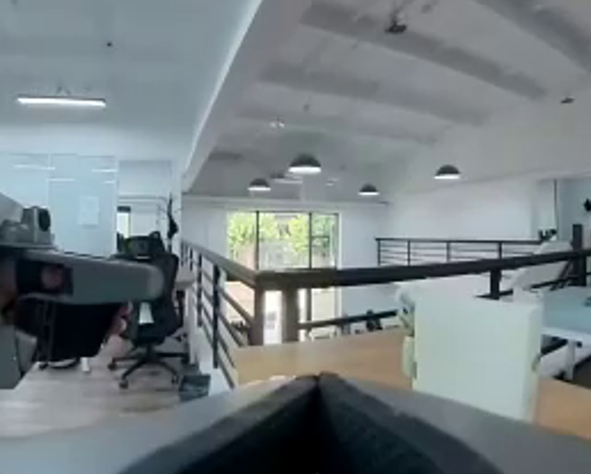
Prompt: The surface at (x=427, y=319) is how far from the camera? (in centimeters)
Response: 64 centimeters.

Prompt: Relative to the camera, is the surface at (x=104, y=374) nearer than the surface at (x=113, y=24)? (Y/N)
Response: Y.

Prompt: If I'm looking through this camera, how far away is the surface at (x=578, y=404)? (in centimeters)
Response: 68 centimeters.

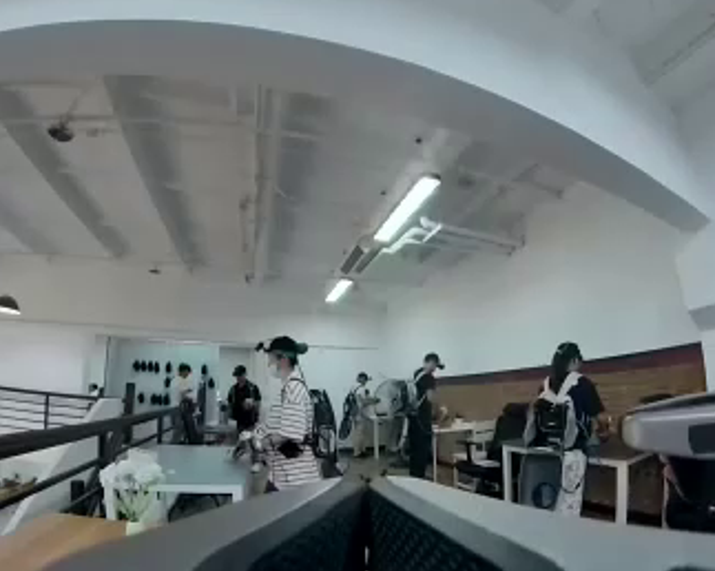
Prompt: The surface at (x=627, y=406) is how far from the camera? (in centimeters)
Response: 227 centimeters.

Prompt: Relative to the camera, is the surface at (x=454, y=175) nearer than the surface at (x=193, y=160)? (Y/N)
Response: Y.

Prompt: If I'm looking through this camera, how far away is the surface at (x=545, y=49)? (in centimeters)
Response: 125 centimeters.

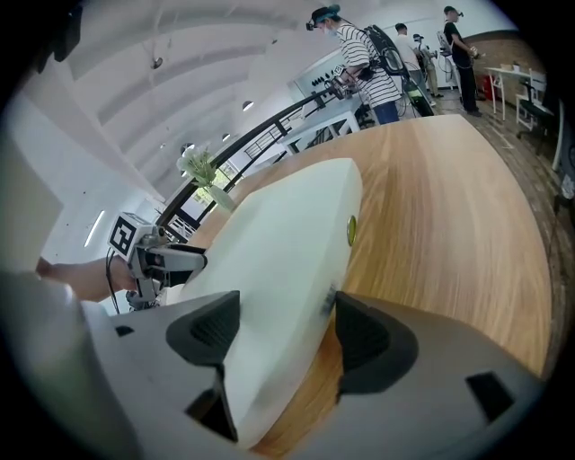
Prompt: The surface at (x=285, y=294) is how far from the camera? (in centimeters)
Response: 8 centimeters.

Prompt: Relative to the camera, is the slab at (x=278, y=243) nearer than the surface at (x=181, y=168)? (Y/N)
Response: Y.

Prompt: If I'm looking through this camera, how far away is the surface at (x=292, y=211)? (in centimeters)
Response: 12 centimeters.

